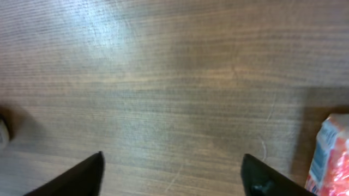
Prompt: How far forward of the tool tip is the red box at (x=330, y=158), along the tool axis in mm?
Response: Around 8 millimeters.

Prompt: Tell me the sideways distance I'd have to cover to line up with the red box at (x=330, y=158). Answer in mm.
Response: 93 millimeters right.

